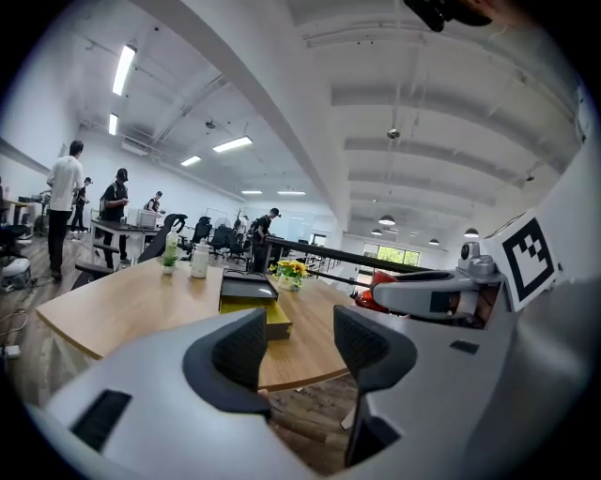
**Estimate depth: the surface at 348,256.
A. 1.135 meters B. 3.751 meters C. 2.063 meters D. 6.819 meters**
A

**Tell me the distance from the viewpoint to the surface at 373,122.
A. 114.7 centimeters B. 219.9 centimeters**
B

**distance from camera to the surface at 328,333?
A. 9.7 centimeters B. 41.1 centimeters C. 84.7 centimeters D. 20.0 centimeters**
B

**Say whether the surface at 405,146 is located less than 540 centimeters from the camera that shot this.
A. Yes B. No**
A

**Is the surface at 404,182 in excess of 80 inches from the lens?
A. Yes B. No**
A

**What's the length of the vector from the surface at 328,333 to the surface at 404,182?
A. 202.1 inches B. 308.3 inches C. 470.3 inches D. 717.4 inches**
A

